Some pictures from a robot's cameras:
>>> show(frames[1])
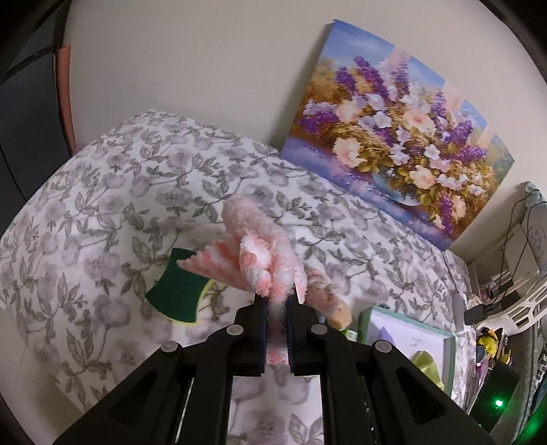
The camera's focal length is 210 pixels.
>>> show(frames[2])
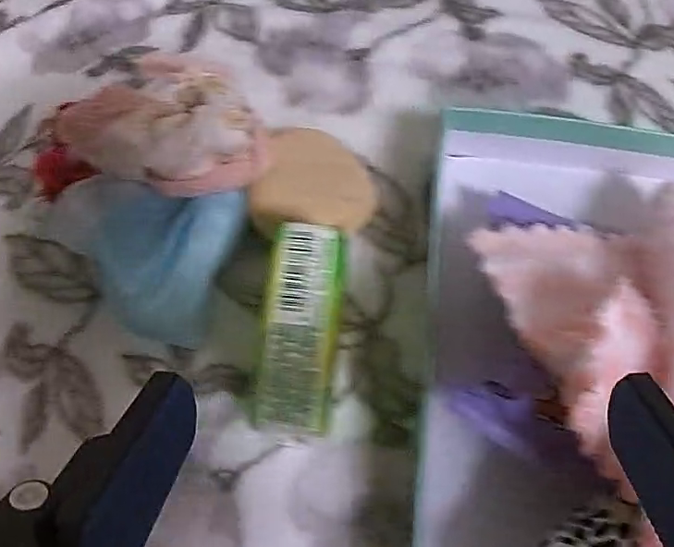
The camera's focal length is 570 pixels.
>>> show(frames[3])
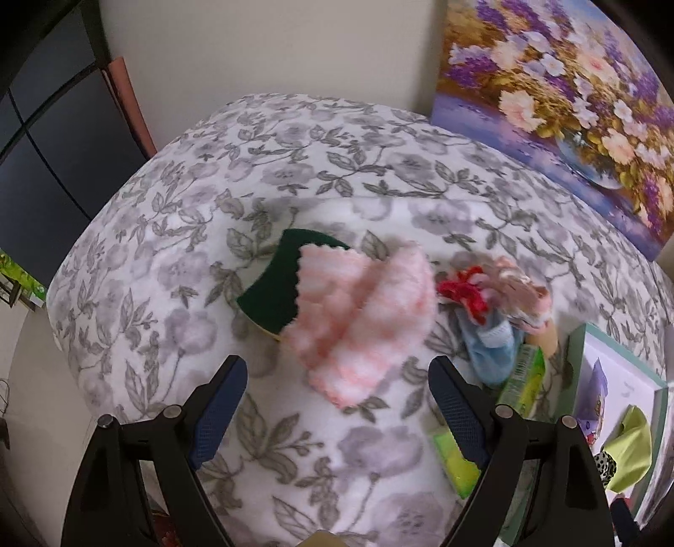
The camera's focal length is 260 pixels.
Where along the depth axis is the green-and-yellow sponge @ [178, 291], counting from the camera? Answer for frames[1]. 9.5 inches
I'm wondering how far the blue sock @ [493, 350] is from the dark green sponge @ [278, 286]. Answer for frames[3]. 6.9 inches
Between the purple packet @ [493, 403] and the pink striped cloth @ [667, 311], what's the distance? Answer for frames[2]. 2.3 inches
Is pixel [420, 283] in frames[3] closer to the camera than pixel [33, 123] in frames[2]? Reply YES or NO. YES
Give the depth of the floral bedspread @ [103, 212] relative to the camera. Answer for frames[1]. 11.5 inches
